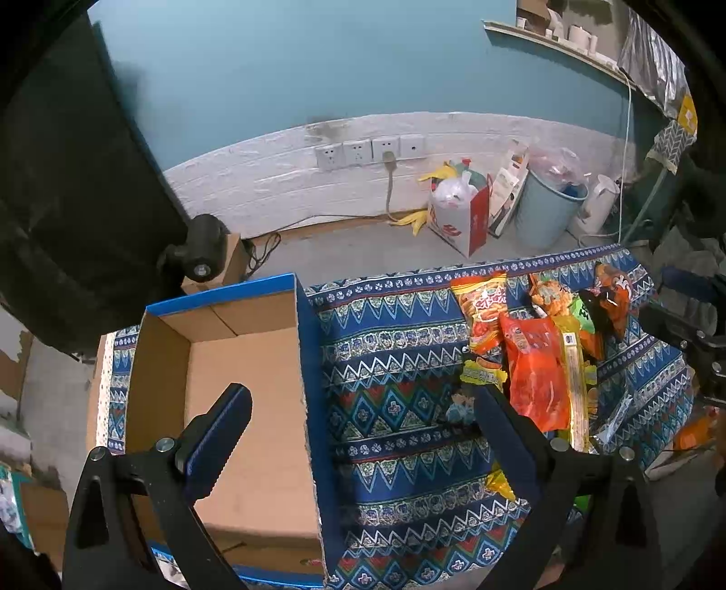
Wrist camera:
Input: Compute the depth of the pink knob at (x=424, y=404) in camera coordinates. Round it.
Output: Not found
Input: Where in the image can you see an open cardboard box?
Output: (x=271, y=424)
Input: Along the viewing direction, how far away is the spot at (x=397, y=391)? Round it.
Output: 31 cm
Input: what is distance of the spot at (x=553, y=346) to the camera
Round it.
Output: 28 cm
